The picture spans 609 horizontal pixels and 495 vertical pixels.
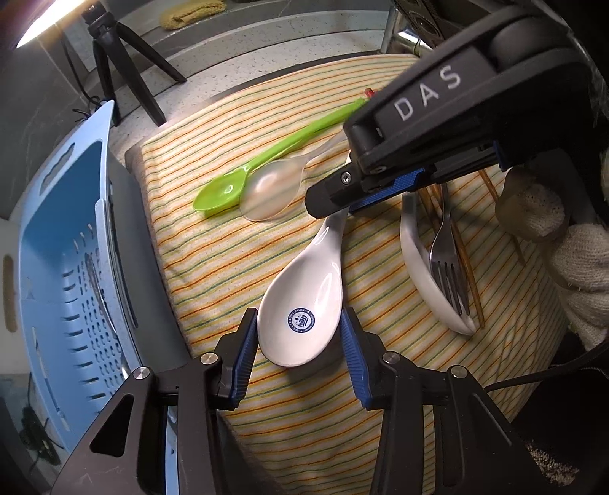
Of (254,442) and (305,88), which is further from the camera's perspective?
(305,88)

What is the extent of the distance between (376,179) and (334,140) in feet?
0.323

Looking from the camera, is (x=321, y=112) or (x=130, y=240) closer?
(x=130, y=240)

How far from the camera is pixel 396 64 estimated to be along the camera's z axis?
0.199m

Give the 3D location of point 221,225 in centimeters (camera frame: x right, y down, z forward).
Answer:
(-5.3, -1.8, 15.0)

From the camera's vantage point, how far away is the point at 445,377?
2.50 inches

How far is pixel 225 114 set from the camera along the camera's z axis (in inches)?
6.86

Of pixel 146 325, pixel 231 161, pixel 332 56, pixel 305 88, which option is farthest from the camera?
pixel 332 56

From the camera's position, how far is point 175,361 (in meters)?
0.118

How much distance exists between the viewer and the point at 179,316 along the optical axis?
0.136m

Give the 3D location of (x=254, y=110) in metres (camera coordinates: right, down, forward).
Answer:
(-0.041, -0.125, 0.177)

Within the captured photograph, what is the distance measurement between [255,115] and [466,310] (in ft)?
0.735

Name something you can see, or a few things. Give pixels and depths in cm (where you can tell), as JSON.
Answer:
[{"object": "white ceramic spoon", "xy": [305, 305], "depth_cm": 12.1}, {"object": "blue perforated basket", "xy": [57, 267]}, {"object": "striped cloth", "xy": [228, 267], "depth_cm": 14.3}, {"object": "tripod", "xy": [131, 71]}, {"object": "metal fork", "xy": [449, 259], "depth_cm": 13.5}]

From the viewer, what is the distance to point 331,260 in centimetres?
13.2

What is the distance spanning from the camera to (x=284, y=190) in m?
0.155

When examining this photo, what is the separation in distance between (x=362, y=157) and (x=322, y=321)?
8.2 centimetres

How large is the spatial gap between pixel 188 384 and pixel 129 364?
49mm

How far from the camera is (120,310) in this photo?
3.35 inches
